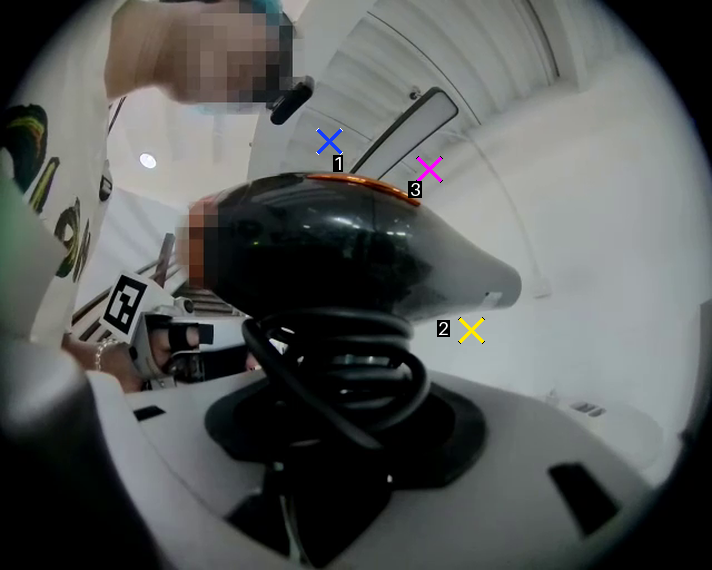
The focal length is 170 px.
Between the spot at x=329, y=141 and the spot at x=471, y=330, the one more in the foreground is the spot at x=471, y=330.
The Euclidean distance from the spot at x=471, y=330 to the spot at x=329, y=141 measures 174 cm.
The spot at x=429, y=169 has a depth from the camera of 131 cm.
